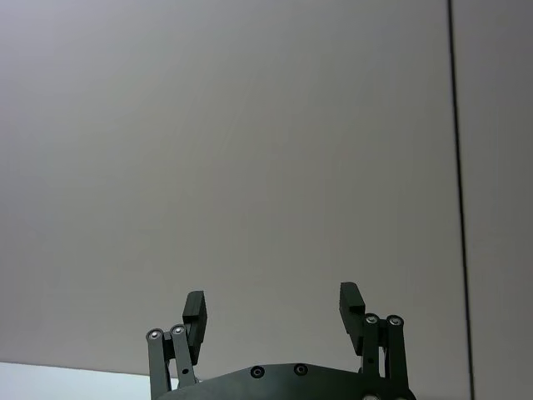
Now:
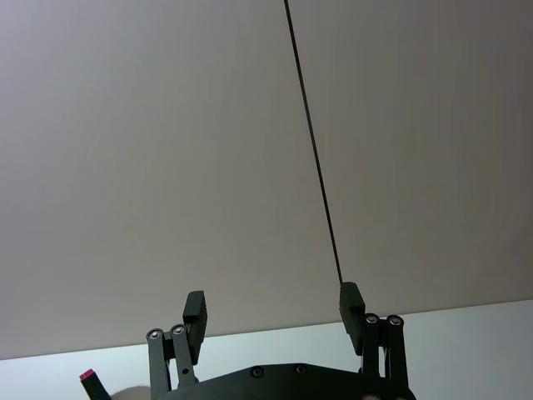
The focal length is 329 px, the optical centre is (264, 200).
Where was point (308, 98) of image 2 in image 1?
[461, 111]
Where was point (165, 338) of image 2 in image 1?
on the gripper
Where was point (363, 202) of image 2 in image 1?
[521, 253]
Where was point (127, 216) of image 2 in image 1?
[210, 234]
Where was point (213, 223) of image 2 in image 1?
[311, 255]
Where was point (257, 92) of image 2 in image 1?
[392, 100]
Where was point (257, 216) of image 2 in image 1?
[369, 253]
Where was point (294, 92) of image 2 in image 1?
[442, 103]
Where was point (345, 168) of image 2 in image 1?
[500, 206]
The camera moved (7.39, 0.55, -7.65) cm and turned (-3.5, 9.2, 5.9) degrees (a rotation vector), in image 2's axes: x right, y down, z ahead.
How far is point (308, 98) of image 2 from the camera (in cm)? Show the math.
Same point in image 1: (461, 111)
Lens distortion: small
With the camera's turn undone = (461, 111) rotated by (3.5, -9.2, -5.9) degrees = (388, 80)
Parallax in x = 388 - 308 = 80 px
Pixels from centre = 388 - 264 = 124 px
Depth = (focal length × move right - pixels from centre × move ahead) / parallax = (329 × 7.39 - 124 × (-7.65)) / 80 = (2431.31 - (-948.6)) / 80 = 3379.91 / 80 = 42.2 cm
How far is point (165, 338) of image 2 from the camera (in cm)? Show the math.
Same point in image 1: it moves with the camera, so can't triangulate
Depth by eye ≈ 14.5 cm
